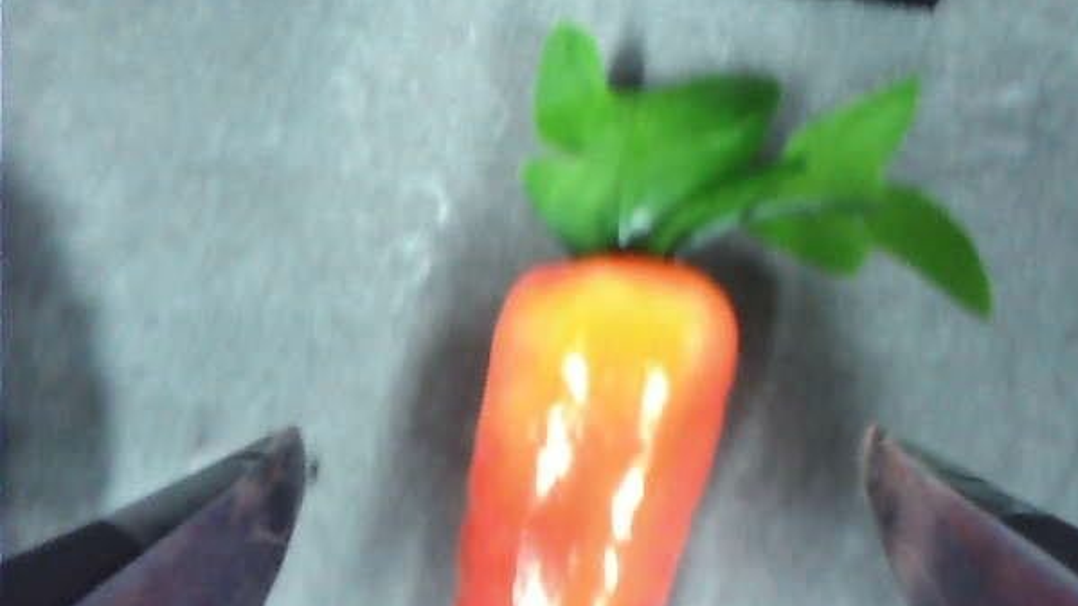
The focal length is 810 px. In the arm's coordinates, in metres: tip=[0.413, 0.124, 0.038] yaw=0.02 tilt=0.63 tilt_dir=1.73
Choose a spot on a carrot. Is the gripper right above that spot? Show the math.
Carrot: pixel (594, 477)
Spot straight below the gripper: (589, 449)
Offset right in the picture ≈ 0.002 m
Offset up in the picture ≈ -0.005 m
Picture right, in the arm's axes = (cos(yaw), sin(yaw)) = (cos(0.02), sin(0.02)) = (1.000, 0.020)
Picture up, in the arm's axes = (-sin(yaw), cos(yaw)) = (-0.020, 1.000)
Move = offset right · picture right + offset up · picture up = 0.002 · (1.000, 0.020) + (-0.005) · (-0.020, 1.000) = (0.002, -0.005) m
New position = tip + move = (0.413, 0.124) + (0.002, -0.005) = (0.415, 0.119) m
Distance to move = √(0.002² + (-0.005)²) = 0.005 m
Lined up (within 0.02 m)? 0.005 < 0.02, so yes
